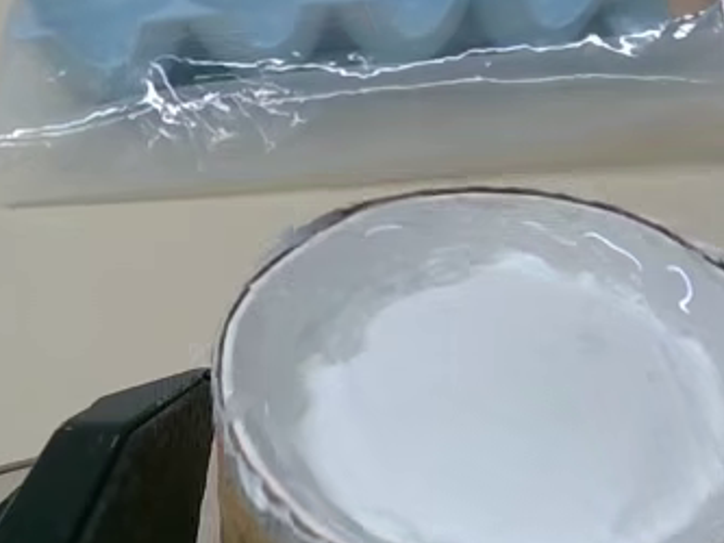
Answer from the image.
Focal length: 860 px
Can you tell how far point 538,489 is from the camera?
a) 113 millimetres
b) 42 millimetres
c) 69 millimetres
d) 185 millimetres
c

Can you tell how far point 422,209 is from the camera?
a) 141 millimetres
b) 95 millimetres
b

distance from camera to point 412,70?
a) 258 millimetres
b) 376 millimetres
a

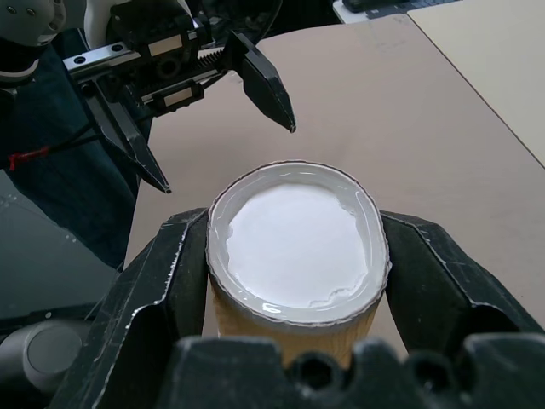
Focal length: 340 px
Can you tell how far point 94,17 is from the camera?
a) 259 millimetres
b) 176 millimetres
b

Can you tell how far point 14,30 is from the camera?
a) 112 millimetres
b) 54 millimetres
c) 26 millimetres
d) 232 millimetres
d

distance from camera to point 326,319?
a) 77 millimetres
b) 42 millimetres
a

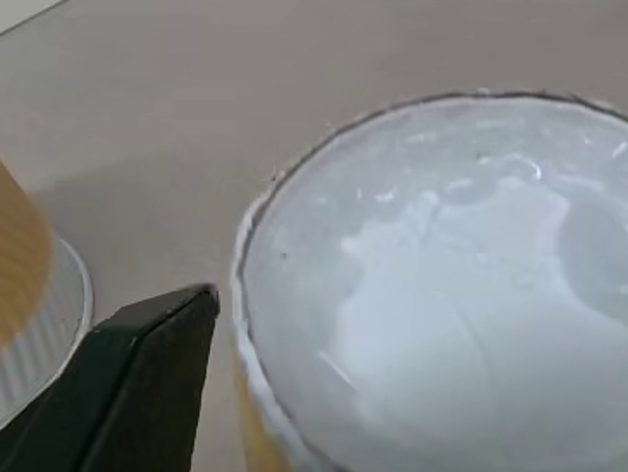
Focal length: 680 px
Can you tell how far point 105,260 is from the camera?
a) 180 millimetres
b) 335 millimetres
a

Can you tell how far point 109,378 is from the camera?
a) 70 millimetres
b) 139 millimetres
a

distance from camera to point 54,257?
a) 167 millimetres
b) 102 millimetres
a

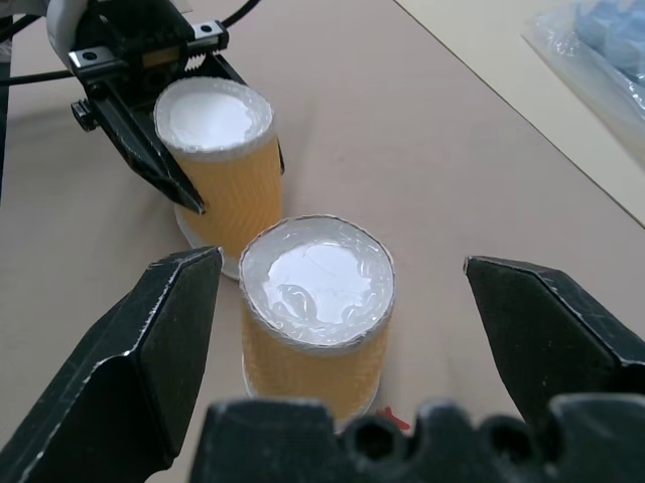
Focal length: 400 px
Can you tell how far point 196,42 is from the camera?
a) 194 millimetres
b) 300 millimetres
a

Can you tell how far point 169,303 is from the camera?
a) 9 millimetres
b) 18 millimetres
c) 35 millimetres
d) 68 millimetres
d

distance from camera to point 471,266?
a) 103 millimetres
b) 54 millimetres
a

